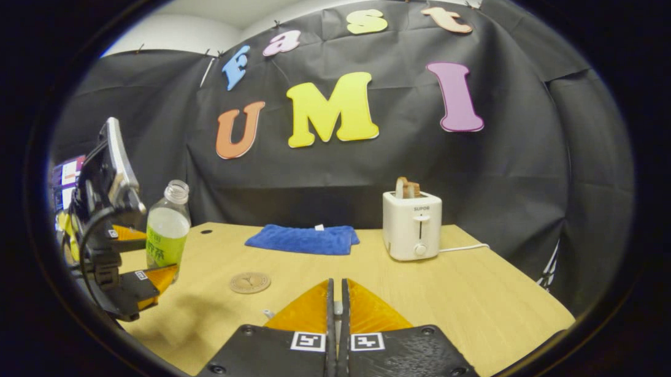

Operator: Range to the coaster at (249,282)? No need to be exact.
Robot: Close to 344 mm.
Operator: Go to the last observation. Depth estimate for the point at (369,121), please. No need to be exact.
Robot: It's roughly 677 mm from the lens.
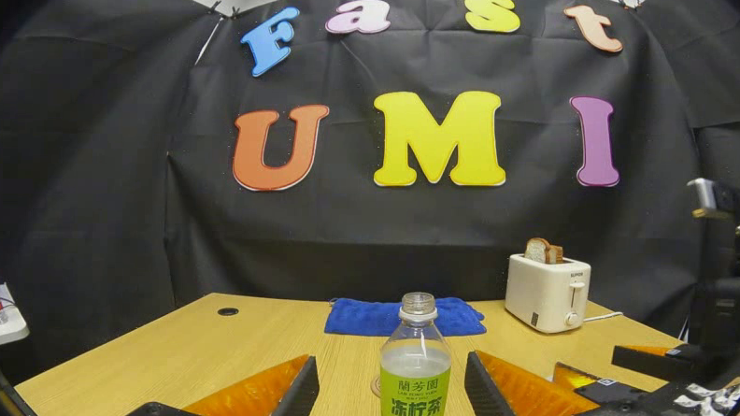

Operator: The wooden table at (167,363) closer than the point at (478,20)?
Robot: Yes.
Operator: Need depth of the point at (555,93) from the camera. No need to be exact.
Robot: I'd estimate 679 mm.
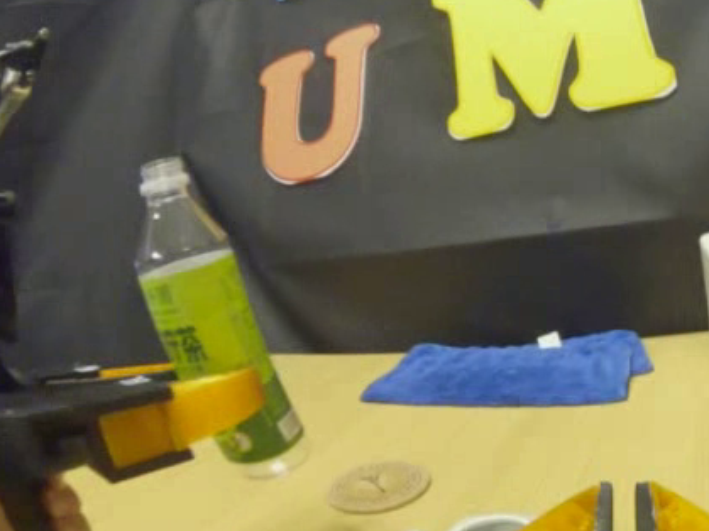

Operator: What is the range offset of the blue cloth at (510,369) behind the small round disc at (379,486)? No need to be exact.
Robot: Around 209 mm deeper.
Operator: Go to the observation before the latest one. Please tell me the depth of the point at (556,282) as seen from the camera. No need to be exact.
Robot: 446 mm, roughly.
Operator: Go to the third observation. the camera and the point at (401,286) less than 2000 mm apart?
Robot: Yes.
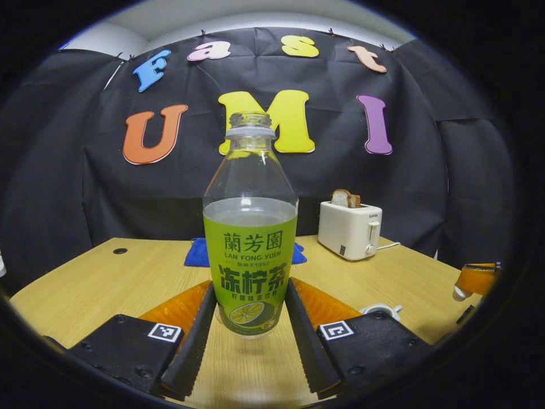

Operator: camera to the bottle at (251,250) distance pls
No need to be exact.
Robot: Maybe 91 mm.
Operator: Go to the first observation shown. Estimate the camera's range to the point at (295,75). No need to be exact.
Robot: Somewhere near 795 mm.
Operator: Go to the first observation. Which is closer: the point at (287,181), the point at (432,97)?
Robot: The closer one is the point at (432,97).
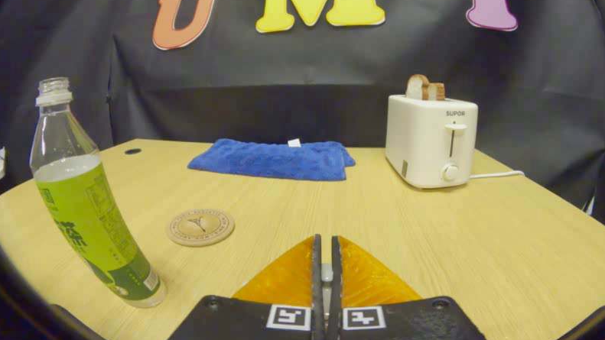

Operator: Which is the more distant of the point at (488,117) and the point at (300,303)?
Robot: The more distant is the point at (488,117).
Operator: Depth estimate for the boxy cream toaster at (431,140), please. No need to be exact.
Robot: Somewhere near 363 mm.
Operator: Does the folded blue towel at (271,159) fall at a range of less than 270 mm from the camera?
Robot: No.
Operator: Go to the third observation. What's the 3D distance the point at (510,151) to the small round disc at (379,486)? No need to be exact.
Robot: Somewhere around 559 mm.
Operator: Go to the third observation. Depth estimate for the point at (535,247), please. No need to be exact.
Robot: Looks like 762 mm.
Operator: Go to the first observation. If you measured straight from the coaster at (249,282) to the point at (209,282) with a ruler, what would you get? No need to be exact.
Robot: It comes to 103 mm.
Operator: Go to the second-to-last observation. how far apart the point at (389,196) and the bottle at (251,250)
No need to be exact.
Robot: About 746 mm apart.
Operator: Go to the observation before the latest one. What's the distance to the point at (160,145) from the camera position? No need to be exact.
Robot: I'd say 536 mm.
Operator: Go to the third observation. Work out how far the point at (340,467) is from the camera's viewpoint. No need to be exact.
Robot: I'd say 516 mm.
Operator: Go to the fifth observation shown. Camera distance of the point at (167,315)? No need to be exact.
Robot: Close to 150 mm.
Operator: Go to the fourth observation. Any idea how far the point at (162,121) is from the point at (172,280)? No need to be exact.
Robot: Straight line: 638 mm.
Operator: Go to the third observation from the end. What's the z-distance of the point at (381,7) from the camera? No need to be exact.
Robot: The camera is 956 mm from the point at (381,7).
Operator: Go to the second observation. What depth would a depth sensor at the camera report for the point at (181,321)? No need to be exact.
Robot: Approximately 504 mm.
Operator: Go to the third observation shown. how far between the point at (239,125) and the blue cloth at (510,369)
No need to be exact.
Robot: Just about 905 mm.
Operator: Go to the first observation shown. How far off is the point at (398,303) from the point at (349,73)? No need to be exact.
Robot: roughly 858 mm
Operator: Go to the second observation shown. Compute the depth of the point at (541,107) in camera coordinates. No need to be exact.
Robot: It's roughly 687 mm from the lens.
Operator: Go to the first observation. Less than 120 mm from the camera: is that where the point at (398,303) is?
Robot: No.
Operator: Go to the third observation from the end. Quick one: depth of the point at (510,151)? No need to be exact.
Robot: 776 mm.
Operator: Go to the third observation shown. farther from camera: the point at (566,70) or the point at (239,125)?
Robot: That would be the point at (239,125).
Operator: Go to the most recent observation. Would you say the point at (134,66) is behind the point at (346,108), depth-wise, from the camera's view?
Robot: Yes.
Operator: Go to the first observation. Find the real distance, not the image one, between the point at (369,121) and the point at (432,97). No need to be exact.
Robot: My estimate is 253 mm.
